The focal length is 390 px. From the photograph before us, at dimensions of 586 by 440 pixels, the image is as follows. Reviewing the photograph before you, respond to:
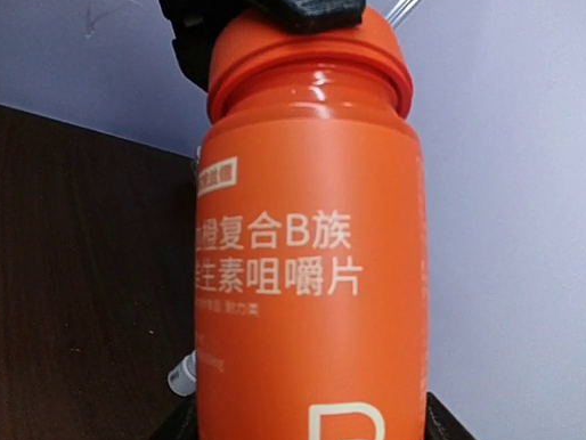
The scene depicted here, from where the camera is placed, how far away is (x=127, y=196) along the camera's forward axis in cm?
52.8

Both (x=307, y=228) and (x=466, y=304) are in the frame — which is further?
(x=466, y=304)

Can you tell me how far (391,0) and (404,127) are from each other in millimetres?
821

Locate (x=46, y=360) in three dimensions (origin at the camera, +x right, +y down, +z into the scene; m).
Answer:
(-0.226, 0.130, 0.289)

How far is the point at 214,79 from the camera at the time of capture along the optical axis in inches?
3.12

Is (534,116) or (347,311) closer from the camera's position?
(347,311)

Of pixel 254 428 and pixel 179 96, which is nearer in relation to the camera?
pixel 254 428

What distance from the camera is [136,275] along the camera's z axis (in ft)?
1.451

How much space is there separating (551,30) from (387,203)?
0.759m

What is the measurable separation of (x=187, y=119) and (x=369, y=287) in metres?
0.741

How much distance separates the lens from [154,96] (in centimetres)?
66.0

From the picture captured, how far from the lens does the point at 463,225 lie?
2.097ft

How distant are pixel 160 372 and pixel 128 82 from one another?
48.8cm

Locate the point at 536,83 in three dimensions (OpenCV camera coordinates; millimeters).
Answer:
(440, -244, 573)

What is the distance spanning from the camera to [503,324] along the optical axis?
1.869ft

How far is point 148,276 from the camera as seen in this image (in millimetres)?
457

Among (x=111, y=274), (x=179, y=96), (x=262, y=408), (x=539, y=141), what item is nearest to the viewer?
(x=262, y=408)

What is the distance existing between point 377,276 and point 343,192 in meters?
0.017

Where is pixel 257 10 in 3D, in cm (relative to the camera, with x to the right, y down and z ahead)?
(-0.8, -4.6, 7.6)

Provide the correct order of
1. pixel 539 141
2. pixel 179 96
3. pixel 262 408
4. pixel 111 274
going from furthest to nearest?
pixel 179 96 → pixel 539 141 → pixel 111 274 → pixel 262 408

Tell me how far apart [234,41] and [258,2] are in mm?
12

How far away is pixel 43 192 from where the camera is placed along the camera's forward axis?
0.417 metres

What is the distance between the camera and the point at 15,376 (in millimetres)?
256
